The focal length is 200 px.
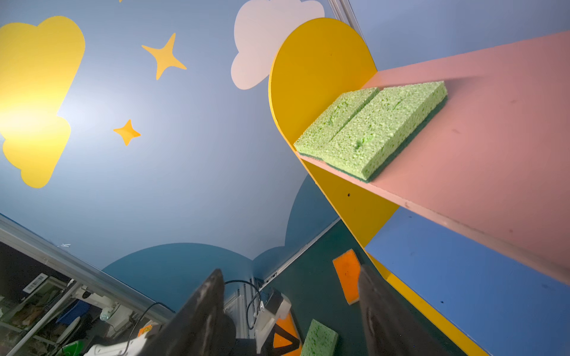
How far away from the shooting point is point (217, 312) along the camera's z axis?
86mm

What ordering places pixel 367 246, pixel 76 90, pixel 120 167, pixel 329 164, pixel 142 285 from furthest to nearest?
pixel 142 285 → pixel 120 167 → pixel 76 90 → pixel 367 246 → pixel 329 164

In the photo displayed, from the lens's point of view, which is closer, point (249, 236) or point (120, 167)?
point (120, 167)

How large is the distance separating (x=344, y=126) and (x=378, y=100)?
47 mm

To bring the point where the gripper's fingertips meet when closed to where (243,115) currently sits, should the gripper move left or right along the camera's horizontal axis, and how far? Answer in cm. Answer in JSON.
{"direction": "left", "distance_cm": 12.7}

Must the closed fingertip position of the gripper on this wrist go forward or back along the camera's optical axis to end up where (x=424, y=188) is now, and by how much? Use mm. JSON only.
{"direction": "forward", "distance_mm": 53}

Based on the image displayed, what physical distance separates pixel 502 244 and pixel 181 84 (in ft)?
2.037

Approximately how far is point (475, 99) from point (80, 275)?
940mm

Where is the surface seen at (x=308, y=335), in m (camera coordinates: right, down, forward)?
(0.054, 0.398, 0.491)

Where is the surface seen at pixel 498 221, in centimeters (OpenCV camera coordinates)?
(11.4, 3.0, 10.8)

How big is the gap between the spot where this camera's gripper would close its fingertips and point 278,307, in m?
0.348

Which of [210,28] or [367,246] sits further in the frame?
[210,28]

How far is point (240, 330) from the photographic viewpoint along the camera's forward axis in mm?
643

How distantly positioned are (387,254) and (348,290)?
0.188 m

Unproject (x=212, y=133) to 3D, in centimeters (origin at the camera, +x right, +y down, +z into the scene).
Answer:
(-21.8, -8.1, 58.3)

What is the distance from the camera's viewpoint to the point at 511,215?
0.349 ft

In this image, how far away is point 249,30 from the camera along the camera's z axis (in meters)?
0.528

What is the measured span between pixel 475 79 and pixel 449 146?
91mm

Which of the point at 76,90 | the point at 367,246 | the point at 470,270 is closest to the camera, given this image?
the point at 470,270

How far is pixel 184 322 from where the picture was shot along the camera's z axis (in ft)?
0.209

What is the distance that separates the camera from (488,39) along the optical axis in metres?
0.330

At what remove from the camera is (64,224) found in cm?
55.9

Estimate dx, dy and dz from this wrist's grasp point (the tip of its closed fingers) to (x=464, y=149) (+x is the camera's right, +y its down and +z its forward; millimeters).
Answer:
(134, -59, 55)

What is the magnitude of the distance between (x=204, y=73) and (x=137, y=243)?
0.532m

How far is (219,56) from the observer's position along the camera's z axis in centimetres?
53.0

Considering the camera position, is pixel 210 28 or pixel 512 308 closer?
pixel 512 308

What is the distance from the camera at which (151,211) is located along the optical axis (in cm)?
60.7
